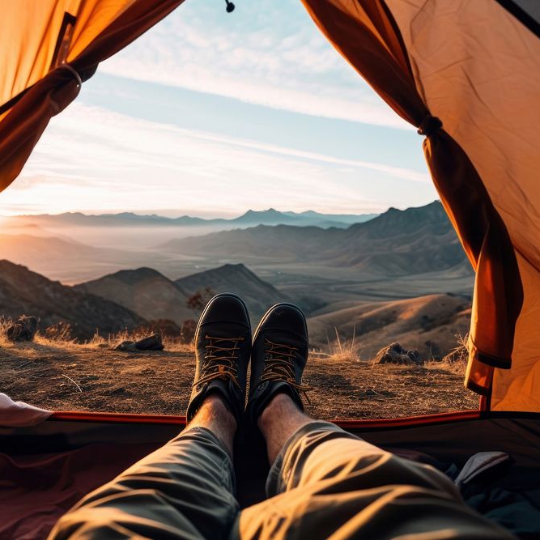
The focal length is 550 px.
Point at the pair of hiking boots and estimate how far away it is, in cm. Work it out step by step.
Pixel: (243, 350)
Opposite edges: (193, 387), (306, 325)
Size in pixels = √((306 − 193)² + (387 − 325)²) = 129 px
Physical size ≈ 26.5 cm
Depth = focal length × physical size ÷ size in pixels = 550 × 26.5 ÷ 129 = 113.0 cm
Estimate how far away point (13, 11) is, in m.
0.92
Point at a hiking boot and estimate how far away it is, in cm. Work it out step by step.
Pixel: (222, 355)
Opposite edges: (228, 293), (238, 423)
Size in pixels = √((238 − 228)² + (423 − 293)²) = 130 px
Physical size ≈ 26.8 cm
Depth = focal length × physical size ÷ size in pixels = 550 × 26.8 ÷ 130 = 113.4 cm
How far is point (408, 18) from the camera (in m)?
0.89
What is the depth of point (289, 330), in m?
1.17
